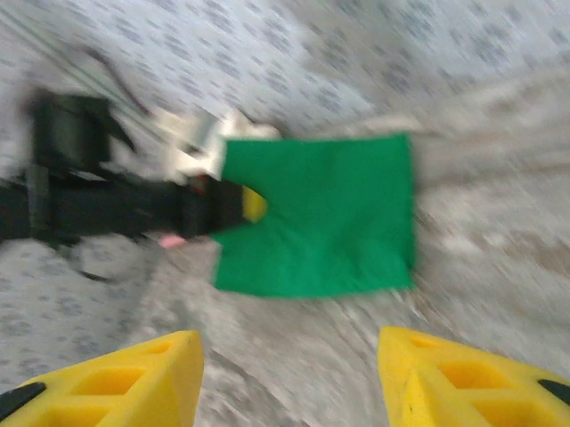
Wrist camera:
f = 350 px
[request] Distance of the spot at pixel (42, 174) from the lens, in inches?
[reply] The camera is 10.7 in from the spot at pixel (42, 174).
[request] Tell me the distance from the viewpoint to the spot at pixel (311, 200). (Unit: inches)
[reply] Roughly 16.1 in.
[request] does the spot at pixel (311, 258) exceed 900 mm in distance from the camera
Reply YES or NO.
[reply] NO
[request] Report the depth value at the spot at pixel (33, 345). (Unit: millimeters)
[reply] Roughly 625 mm from the viewpoint.
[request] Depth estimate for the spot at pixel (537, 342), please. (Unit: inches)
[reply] 10.0 in from the camera.
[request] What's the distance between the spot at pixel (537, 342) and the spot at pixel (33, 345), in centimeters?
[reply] They're about 75.8 cm apart.
